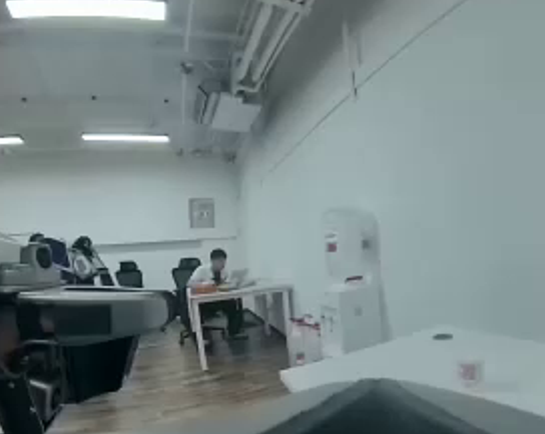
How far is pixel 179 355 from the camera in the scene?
3.338 meters

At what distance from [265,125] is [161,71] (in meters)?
1.433

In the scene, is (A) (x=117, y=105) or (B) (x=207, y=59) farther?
(A) (x=117, y=105)

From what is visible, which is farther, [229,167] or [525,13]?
[229,167]

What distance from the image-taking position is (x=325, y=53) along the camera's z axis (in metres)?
2.341

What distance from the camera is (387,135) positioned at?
5.122 ft

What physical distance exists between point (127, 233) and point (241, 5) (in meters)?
3.963

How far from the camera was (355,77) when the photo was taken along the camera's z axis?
1892 mm

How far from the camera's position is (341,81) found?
2.081m

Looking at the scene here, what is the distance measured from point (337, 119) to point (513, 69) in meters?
1.388

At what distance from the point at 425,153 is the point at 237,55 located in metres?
2.235

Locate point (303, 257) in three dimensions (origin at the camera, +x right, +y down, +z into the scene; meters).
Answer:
(0.270, 0.362, 2.756)

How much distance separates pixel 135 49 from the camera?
319.8cm

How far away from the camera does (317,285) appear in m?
2.483

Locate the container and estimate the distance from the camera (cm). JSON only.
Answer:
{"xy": [467, 371], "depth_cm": 44.5}

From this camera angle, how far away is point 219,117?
379.6 centimetres

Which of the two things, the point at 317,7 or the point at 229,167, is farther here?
the point at 229,167

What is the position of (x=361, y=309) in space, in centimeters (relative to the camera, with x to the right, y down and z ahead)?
(46.8, 51.3, 157.7)
